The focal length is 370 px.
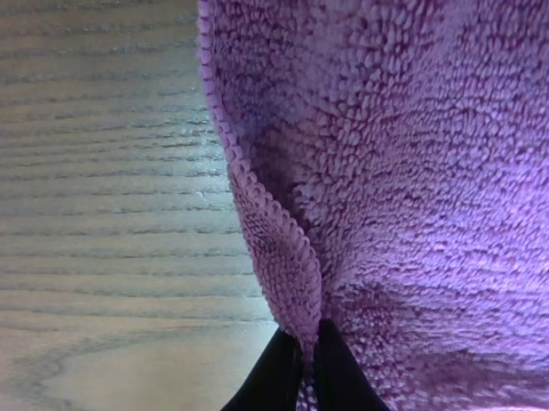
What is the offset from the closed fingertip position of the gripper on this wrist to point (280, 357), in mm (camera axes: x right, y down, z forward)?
(-6, -5, -24)

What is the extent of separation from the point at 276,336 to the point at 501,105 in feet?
0.219

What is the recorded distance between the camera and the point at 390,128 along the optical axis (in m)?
0.075

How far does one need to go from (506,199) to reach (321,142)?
0.138 ft

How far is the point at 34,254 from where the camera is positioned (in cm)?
11.6

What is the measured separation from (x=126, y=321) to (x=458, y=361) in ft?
0.341

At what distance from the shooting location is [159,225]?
104 millimetres

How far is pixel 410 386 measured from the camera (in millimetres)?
98

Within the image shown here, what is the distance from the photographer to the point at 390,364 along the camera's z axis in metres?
0.099

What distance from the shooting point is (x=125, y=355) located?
139mm

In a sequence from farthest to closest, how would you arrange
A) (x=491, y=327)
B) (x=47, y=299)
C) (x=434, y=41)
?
1. (x=47, y=299)
2. (x=491, y=327)
3. (x=434, y=41)

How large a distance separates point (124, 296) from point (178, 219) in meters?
0.038

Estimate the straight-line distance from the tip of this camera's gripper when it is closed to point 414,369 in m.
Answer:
0.033

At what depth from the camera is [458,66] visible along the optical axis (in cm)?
6.8

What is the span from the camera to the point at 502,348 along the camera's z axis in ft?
0.303

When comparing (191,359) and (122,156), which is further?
(191,359)

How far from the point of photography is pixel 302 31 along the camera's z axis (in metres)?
0.071

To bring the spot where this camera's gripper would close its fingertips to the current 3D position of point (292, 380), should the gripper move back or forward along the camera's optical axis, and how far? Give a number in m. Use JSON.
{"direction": "back", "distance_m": 0.028}

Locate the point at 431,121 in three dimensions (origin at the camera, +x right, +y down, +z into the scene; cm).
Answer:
(3.2, -1.7, 7.3)

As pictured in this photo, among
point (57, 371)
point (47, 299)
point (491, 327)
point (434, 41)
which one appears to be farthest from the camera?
point (57, 371)

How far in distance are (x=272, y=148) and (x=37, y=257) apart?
3.29 inches

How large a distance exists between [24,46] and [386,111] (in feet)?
0.253

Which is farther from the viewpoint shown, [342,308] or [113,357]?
[113,357]

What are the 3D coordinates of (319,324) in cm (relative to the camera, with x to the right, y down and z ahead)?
(1.1, 2.8, 8.8)

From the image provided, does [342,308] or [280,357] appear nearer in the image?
[280,357]

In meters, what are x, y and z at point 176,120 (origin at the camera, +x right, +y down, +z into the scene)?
(-0.022, -0.019, 0.087)

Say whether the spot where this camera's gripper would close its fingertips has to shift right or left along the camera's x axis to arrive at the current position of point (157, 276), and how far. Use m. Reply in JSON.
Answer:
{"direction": "left", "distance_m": 0.042}
